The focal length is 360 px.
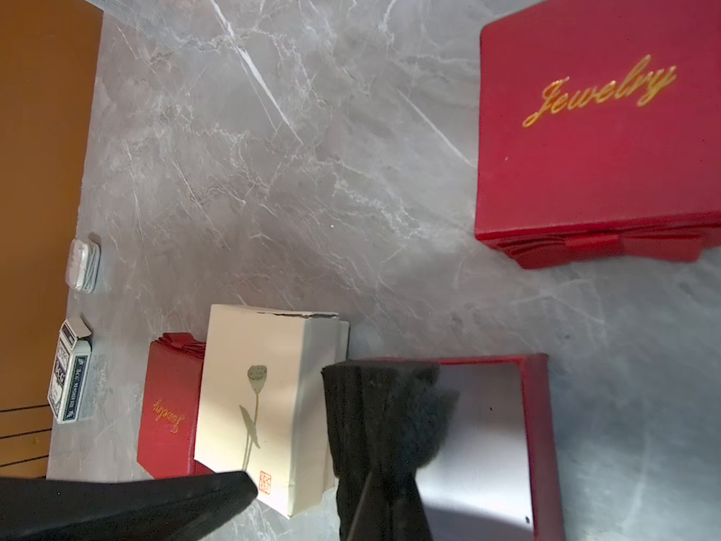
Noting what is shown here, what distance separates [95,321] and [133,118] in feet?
0.775

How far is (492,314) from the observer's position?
0.153 m

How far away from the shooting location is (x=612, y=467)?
119mm

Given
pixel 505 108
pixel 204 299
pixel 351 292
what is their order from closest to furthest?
pixel 505 108, pixel 351 292, pixel 204 299

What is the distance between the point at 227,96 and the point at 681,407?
355mm

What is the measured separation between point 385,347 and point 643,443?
11.3 cm

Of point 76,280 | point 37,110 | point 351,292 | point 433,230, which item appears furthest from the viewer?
point 37,110

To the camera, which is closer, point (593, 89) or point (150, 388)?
point (593, 89)

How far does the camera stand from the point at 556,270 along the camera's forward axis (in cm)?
13.9

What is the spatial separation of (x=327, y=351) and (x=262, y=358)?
3.5 cm

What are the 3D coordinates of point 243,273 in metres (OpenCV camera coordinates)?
(-0.085, 0.003, 0.281)

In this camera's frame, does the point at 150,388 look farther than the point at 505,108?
Yes

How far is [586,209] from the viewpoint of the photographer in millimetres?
115

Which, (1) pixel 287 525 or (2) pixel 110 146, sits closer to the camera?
(1) pixel 287 525

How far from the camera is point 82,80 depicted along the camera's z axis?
24.35 inches

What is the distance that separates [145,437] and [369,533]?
26.6 centimetres

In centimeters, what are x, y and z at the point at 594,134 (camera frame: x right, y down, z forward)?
(7.9, -4.3, 11.6)

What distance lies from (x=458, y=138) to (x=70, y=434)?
1.942ft

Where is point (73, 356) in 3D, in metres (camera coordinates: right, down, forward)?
(-0.342, 0.097, 0.466)

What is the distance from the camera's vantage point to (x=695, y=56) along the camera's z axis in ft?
0.332

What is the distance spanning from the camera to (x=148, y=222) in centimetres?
40.6

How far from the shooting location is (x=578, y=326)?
13.1 centimetres

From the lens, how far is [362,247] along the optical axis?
0.681 ft
